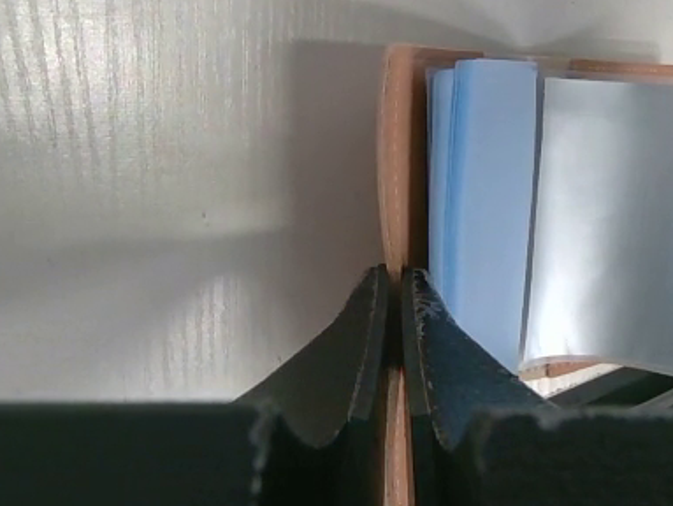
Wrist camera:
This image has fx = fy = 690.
Input: Pixel (x=445, y=382) or pixel (x=238, y=283), farther from camera?
Output: Pixel (x=238, y=283).
Input: How much distance separates the camera from pixel (x=612, y=111)? Use cm.
Output: Approx. 19.4 cm.
Input: How far apart are pixel (x=533, y=23) and pixel (x=238, y=18) in real space, point to point? Use cm.
Output: Approx. 9.2 cm.
Input: Checking: how far is pixel (x=473, y=39) from my camera right now? Use cm.
Output: Approx. 18.7 cm.
Input: What distance is pixel (x=238, y=18) from the camera at? Use cm.
Output: Approx. 15.3 cm.
Input: Is pixel (x=408, y=364) nearer to the camera than pixel (x=533, y=23), or the other way round?
Output: Pixel (x=408, y=364).
